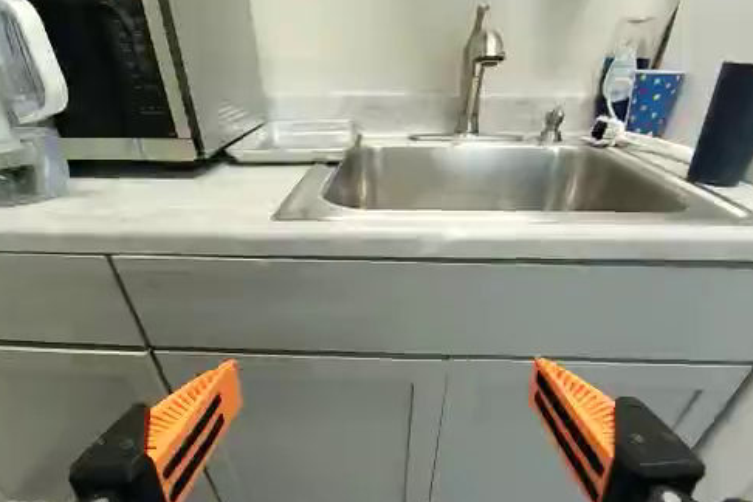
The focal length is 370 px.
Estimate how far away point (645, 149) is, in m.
0.755
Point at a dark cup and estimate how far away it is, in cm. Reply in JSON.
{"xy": [750, 92], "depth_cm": 49.4}
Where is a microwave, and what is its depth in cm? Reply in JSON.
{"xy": [144, 14], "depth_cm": 49.7}
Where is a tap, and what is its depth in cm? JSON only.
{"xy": [485, 47], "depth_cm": 60.4}
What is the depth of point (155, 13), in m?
0.496
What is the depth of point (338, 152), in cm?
68.2
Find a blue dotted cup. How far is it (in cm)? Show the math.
Pixel: (657, 85)
Edges: (632, 96), (673, 105)
Size in the image = √((673 - 632)² + (105 - 96)²) = 42 px
Physical size ≈ 8.2 cm
Distance from the camera = focal length × physical size / size in the image = 370 × 8.2 / 42 = 72.2 cm
